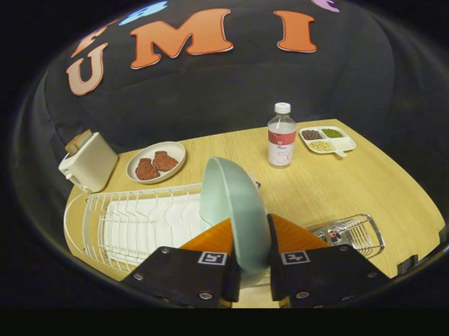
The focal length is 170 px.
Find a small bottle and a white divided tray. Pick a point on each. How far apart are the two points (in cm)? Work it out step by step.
Small bottle: pixel (282, 126), depth ≈ 31.7 cm
White divided tray: pixel (343, 144), depth ≈ 43.3 cm
Difference across the image ≈ 21.3 cm
Depth difference = 43.3 - 31.7 = 11.6 cm
Total distance = √(difference across the image² + depth difference²) = √(21.3² + 11.6²) = 24.3 cm
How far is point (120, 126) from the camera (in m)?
0.530
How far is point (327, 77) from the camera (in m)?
0.516
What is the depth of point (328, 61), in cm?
46.8
